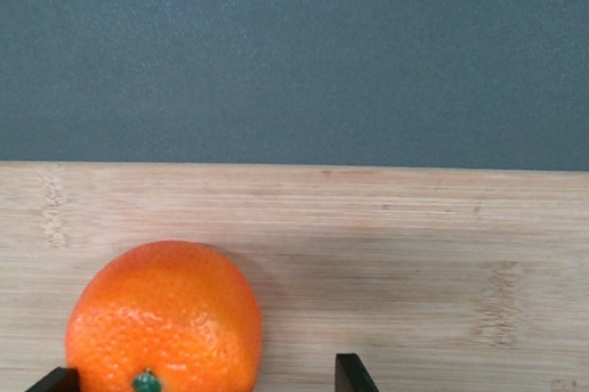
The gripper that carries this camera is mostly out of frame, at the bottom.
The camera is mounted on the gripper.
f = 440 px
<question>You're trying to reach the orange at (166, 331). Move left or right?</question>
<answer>left</answer>
